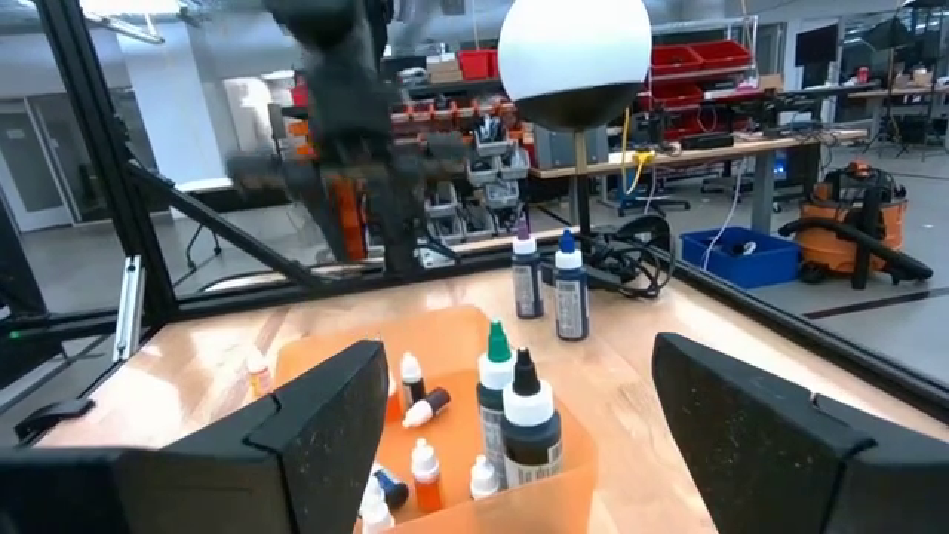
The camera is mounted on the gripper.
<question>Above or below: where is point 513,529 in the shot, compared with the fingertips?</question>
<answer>below</answer>
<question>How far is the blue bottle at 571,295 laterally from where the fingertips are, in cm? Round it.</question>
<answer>right by 9 cm</answer>
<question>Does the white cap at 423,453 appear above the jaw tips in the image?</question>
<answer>nope</answer>
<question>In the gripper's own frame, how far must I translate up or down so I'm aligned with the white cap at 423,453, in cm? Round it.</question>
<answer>down by 16 cm</answer>
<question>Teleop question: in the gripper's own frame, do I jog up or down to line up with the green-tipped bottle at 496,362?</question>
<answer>down</answer>
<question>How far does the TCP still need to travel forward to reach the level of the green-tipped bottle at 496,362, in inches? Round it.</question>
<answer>6 in</answer>
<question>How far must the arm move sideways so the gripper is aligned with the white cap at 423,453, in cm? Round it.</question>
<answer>left by 4 cm</answer>
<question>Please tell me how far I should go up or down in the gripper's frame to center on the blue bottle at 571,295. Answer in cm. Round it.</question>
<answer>down by 15 cm</answer>
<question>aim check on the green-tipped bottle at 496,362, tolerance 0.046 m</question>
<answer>nope</answer>
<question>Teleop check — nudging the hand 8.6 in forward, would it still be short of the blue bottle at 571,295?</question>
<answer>yep</answer>
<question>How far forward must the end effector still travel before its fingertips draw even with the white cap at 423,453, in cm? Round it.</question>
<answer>14 cm</answer>
